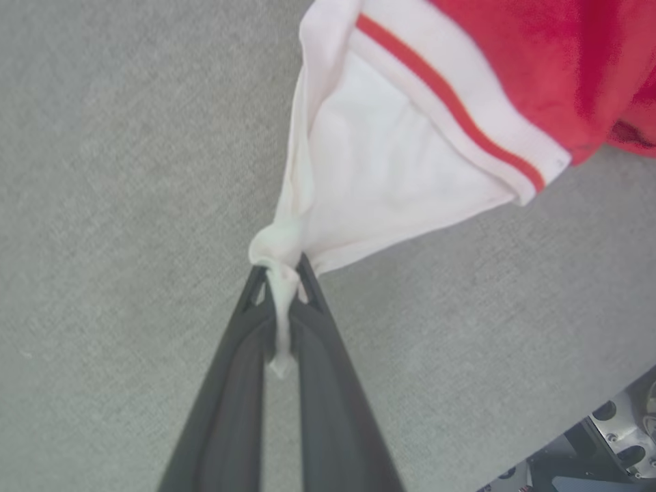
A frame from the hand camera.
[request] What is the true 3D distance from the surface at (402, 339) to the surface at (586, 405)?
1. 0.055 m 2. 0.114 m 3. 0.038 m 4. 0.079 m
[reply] 2
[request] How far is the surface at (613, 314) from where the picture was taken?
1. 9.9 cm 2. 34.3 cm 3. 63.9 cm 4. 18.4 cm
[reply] 4
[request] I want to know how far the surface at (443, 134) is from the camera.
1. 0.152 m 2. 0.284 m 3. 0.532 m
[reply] 1
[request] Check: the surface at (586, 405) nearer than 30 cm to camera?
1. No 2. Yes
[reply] 2
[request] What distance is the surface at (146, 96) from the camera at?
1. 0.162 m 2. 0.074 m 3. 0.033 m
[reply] 1
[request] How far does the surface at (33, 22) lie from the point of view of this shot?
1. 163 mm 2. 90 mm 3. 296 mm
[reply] 1
